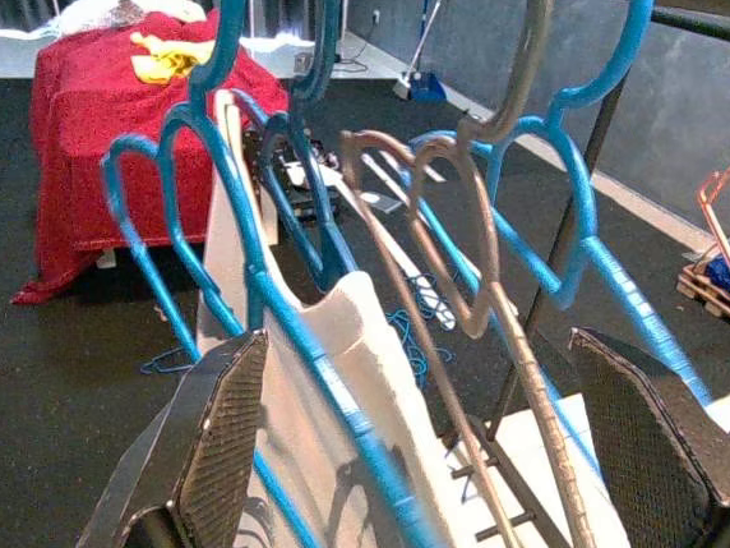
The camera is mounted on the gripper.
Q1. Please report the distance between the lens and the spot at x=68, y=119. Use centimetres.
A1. 108.8 centimetres, roughly.

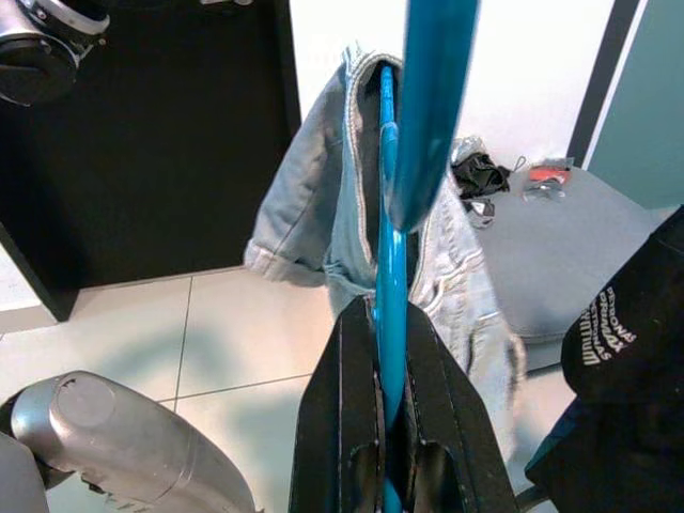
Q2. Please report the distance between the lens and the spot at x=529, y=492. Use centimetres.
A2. 77.3 centimetres, roughly.

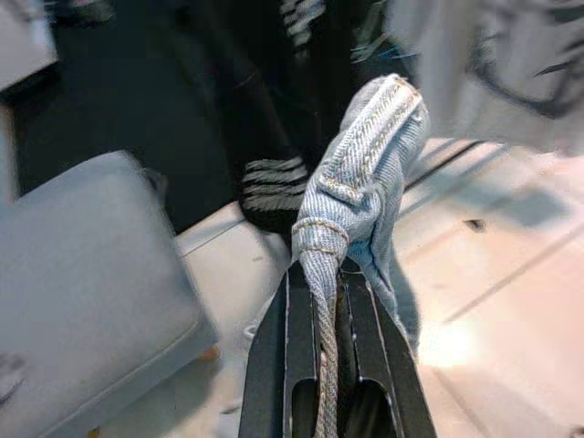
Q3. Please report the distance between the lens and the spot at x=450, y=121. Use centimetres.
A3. 92.4 centimetres, roughly.

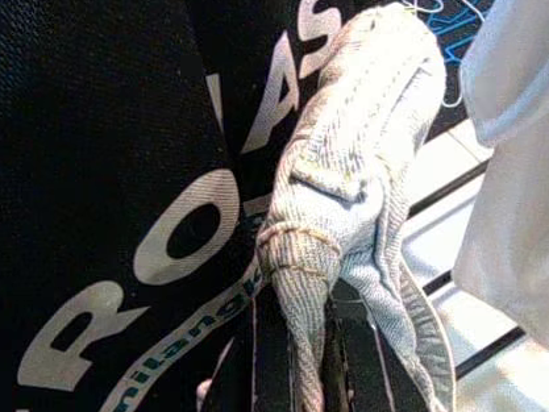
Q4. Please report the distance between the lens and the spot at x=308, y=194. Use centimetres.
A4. 9.2 centimetres, roughly.

